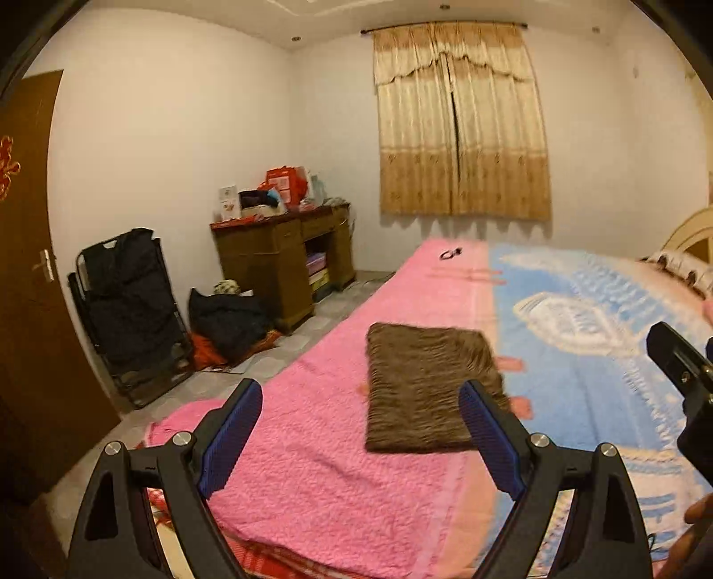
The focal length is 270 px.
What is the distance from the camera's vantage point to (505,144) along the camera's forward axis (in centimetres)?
160.6

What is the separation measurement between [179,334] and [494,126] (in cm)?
253.4

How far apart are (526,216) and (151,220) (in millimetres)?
2500

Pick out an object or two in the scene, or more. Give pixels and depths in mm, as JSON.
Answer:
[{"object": "black folding chair", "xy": [129, 312], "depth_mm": 951}, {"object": "brown wooden desk", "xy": [285, 263], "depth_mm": 1542}, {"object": "dark bag", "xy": [227, 321], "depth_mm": 1409}]

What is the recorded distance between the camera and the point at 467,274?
2.706 ft

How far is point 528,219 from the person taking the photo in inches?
70.85

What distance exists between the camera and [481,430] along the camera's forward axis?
85 millimetres

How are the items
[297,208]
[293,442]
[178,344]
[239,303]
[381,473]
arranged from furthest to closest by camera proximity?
[297,208] → [239,303] → [178,344] → [293,442] → [381,473]

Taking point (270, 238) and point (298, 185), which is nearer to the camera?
point (270, 238)

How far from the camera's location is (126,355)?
94.5cm

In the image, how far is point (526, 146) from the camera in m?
1.54

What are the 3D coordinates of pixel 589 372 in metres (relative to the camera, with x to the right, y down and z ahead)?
(0.376, 0.107, 0.320)

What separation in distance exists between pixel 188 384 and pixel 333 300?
48.68 inches

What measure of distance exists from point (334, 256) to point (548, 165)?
1.91m

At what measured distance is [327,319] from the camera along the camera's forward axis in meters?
1.84

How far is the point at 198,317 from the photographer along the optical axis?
54.12 inches

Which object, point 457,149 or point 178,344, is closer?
point 178,344

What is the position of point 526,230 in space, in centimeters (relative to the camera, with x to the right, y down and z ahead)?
(134.7, -61.2, 184.1)
